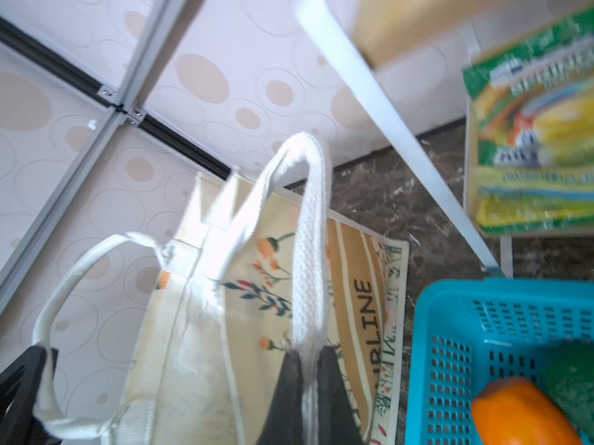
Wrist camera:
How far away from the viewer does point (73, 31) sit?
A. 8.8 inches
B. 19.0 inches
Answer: B
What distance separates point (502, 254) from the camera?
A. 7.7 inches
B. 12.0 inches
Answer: B
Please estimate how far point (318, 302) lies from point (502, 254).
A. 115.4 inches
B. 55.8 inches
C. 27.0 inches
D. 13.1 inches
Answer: D
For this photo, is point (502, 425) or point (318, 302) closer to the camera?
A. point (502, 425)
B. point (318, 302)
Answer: B
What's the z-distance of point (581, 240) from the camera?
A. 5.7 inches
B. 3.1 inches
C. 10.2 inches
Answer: C
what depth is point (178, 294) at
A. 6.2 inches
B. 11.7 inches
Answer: B
